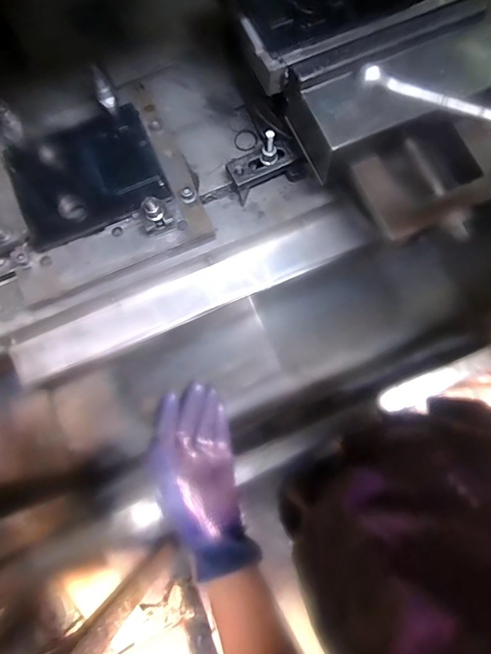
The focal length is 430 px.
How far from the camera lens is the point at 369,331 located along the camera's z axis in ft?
3.553

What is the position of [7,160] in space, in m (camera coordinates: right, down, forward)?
(-0.438, -0.307, 0.792)

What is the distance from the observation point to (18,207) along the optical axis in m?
0.754

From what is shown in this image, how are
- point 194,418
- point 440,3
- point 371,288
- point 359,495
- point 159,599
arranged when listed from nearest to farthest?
point 359,495, point 194,418, point 440,3, point 371,288, point 159,599

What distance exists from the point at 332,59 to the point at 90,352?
667 millimetres

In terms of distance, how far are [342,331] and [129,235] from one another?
592 millimetres

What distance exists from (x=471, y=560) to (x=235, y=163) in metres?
0.670

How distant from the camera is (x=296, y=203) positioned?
76.8 cm

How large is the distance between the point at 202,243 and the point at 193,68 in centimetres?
40.2

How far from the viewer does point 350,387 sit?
1076mm

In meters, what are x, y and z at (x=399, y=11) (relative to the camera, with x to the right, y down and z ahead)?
(0.221, -0.453, 0.614)

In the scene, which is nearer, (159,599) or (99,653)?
(99,653)

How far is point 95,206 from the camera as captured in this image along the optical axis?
75.4cm

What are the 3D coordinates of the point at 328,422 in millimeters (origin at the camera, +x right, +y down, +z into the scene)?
(187, 216, 977)

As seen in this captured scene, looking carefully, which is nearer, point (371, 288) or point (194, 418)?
point (194, 418)

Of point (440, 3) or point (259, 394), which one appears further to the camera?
point (259, 394)

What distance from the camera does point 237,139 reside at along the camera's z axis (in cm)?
81.2

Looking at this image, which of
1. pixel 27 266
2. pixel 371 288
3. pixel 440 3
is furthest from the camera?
pixel 371 288

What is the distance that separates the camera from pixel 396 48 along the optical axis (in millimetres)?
611

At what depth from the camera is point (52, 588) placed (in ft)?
4.096

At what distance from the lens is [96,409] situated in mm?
1350

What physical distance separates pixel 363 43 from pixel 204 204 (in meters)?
0.349

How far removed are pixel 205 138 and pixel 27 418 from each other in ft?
3.066
